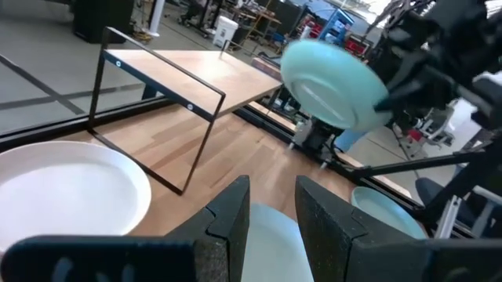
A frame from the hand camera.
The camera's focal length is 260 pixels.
- How would you describe where the pale blue plate at (337, 88) is, relative to the fingers, on all three gripper axes?
(A) 4.1 inches to the left, 0.3 inches up, 9.8 inches forward
(B) 4.1 inches to the right, 0.3 inches up, 9.8 inches forward
- B
- What lateral correction lines the TCP up with the white plate at (75, 192)?
(A) 9.5 inches to the right
(B) 9.5 inches to the left
- B
- What's the depth to the white plate at (75, 192)?
(A) 19.6 inches
(B) 5.7 inches
(C) 13.0 inches
(D) 8.6 inches
- C
